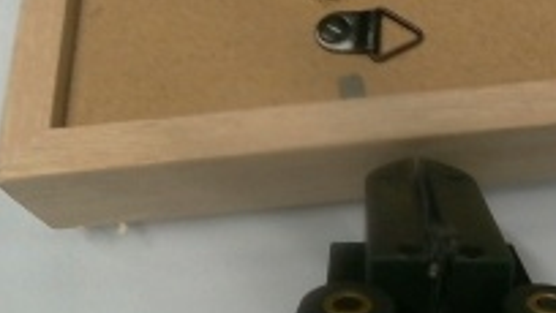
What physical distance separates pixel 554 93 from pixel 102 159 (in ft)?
0.252

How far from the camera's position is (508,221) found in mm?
119

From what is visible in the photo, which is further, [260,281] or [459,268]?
[260,281]

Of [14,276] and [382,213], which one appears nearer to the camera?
[382,213]

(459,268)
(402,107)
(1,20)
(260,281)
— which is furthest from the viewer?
(1,20)

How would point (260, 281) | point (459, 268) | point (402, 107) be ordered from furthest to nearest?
point (260, 281)
point (402, 107)
point (459, 268)

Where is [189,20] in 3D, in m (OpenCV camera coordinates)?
(-0.016, -0.026, 0.118)

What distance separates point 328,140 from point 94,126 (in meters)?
0.040

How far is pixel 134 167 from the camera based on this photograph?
0.101 metres

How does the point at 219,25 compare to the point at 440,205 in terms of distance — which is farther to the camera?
the point at 219,25

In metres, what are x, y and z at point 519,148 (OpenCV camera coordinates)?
(0.043, -0.002, 0.101)

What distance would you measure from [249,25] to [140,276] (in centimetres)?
5.5

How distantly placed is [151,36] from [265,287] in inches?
2.10

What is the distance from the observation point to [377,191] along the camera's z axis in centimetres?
9.6

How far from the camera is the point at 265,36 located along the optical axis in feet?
0.375

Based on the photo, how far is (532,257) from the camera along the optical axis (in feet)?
0.376

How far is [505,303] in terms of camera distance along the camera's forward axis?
67 millimetres

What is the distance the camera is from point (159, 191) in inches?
4.28

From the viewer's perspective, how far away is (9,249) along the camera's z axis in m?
0.130

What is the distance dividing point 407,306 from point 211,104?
54 mm

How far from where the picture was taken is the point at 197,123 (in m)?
0.103

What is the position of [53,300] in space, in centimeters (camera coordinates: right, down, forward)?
(-4.4, 2.9, 12.4)

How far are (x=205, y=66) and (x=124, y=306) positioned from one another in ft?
0.165
